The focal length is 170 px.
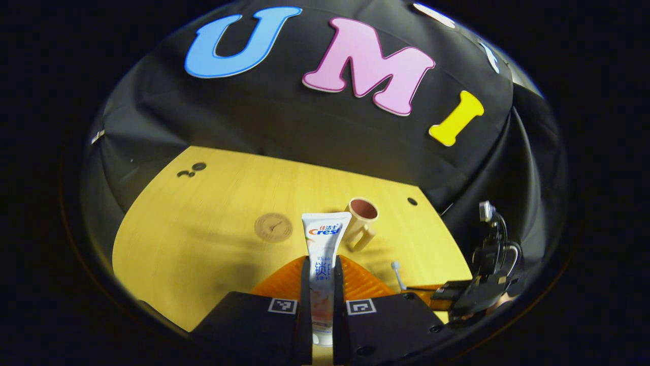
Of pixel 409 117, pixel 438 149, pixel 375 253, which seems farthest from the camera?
pixel 438 149

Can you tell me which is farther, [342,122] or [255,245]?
[342,122]

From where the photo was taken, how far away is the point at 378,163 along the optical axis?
23.89 inches

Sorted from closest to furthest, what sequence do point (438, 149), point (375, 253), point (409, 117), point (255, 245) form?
point (255, 245), point (375, 253), point (409, 117), point (438, 149)

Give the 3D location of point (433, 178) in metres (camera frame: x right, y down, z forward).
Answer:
(0.528, -0.047, 0.674)

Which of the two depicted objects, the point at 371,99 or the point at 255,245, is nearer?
the point at 255,245

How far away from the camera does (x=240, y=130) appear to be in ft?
1.565

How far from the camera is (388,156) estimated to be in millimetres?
584

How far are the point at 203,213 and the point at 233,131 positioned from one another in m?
0.335

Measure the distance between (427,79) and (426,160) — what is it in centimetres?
38.8

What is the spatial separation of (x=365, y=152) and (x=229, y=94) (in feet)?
1.715

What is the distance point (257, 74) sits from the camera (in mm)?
323

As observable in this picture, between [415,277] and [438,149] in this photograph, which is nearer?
[415,277]

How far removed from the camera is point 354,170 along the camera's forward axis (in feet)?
2.072

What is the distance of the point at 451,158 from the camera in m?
0.581

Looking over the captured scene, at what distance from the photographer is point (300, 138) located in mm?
523

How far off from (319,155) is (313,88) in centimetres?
27.2

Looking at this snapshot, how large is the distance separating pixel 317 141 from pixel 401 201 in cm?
43.0

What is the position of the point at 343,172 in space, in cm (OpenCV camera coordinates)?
(7.1, -6.7, 65.2)

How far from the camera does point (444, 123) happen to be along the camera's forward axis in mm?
459

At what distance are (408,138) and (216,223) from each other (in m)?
0.671

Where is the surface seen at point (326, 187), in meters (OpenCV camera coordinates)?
(0.003, 0.003, 0.545)

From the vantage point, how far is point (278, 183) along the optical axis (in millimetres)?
501
